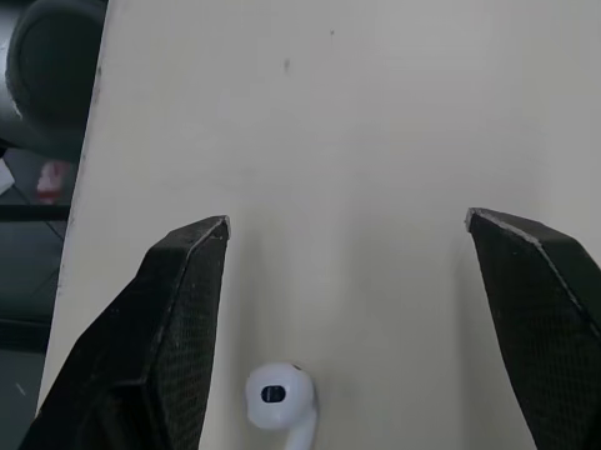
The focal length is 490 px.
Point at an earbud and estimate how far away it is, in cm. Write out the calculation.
Pixel: (280, 393)
Edges: (250, 420), (316, 420)
Apparent size = 316 − 250 = 66 px
Actual size ≈ 1.6 cm
Depth = focal length × actual size / apparent size = 490 × 1.6 / 66 = 11.9 cm
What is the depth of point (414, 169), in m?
0.123
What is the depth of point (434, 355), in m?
0.118
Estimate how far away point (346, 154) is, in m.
0.124
